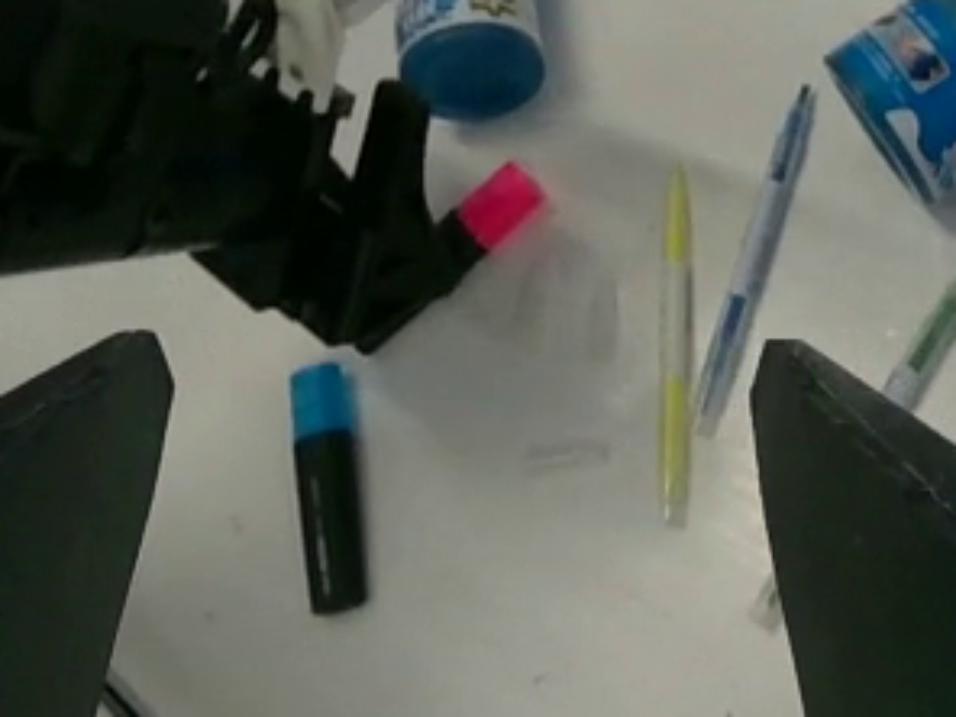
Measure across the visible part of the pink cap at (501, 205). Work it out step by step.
True size ~ 3.4 cm
Endpoints: (472, 231), (533, 178)
Apparent size = sqrt((533 - 472)**2 + (231 - 178)**2) = 81 px
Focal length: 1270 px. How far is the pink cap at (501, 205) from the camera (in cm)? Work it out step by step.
Distance = focal length * true size / apparent size = 1270 * 3.4 / 81 = 53.3 cm
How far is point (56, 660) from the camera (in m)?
0.115
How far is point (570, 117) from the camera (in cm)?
55.9
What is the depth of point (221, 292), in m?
0.618
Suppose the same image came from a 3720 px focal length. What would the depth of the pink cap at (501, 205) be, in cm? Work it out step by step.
Distance = focal length * true size / apparent size = 3720 * 3.4 / 81 = 156.1 cm
